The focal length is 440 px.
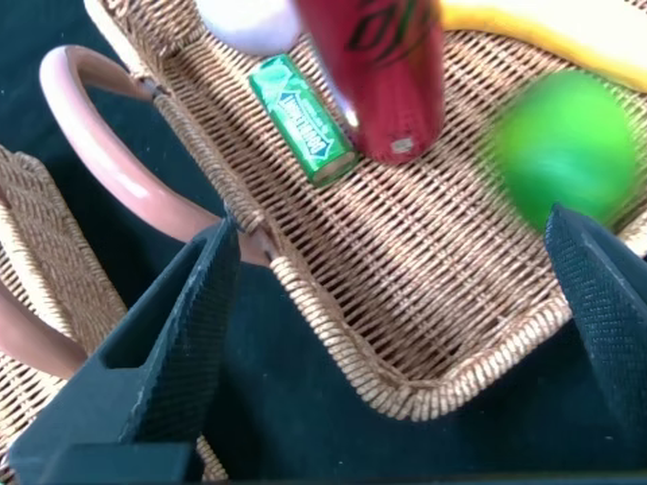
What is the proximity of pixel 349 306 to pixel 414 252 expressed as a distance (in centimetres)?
4.3

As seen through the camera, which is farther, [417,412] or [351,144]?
[351,144]

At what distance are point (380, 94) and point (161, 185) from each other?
0.093 metres

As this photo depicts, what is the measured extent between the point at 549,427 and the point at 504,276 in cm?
7.2

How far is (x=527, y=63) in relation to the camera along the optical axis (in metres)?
0.242

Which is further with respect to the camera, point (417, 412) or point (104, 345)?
point (417, 412)

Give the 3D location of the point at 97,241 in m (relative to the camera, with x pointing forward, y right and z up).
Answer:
(0.262, -0.130, 0.000)

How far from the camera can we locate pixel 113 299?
239mm

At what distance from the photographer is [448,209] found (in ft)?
0.739

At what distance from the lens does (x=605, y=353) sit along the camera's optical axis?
0.292 ft

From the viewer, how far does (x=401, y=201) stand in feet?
0.763

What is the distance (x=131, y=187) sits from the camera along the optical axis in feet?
0.449

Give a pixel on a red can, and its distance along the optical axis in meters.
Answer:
(379, 74), 0.165 meters

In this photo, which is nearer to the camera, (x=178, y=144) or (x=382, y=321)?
(x=382, y=321)

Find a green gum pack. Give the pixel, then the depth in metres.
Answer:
(298, 120), 0.231 metres

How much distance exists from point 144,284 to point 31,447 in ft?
0.618

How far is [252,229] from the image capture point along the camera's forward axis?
16.7cm

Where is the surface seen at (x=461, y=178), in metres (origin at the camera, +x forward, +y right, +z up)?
(0.231, 0.075, 0.035)

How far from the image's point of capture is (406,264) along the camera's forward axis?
0.221m
